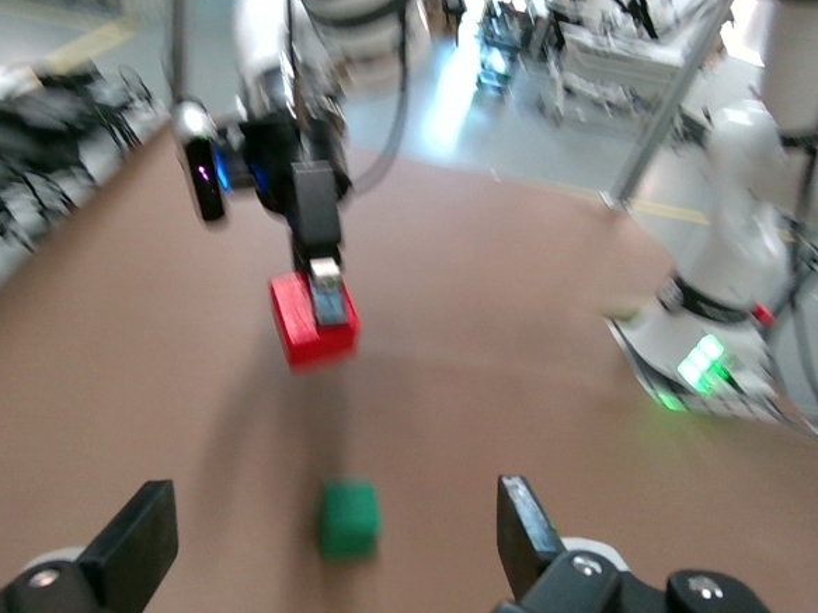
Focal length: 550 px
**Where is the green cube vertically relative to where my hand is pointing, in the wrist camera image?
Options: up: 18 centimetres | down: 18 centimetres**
down: 18 centimetres

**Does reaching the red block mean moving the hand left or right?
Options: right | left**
left

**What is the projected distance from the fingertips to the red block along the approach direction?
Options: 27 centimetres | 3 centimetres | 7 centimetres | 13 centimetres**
27 centimetres

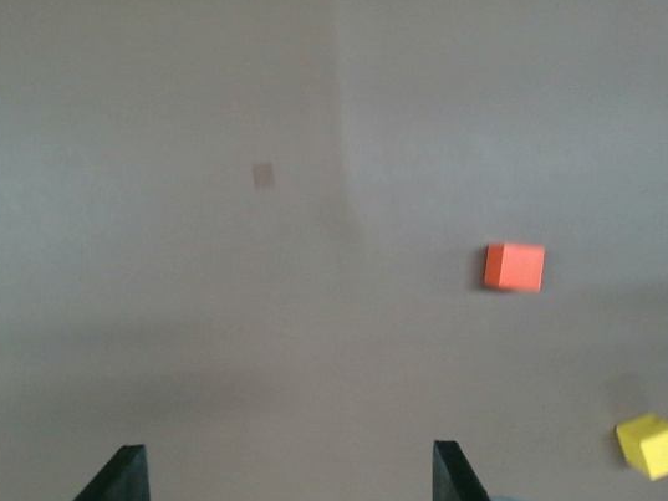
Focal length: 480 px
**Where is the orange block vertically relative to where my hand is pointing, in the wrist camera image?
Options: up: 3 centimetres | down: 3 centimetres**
up: 3 centimetres

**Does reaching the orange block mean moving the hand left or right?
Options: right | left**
right

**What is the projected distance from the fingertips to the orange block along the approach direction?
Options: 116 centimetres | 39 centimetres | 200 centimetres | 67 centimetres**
39 centimetres

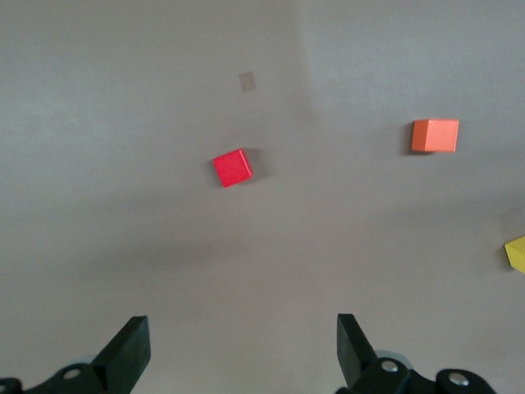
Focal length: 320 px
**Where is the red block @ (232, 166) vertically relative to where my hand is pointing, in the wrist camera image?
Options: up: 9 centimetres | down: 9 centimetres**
up: 9 centimetres

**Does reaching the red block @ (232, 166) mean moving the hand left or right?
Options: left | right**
left

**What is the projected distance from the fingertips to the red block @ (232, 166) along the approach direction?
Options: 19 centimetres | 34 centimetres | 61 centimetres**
34 centimetres

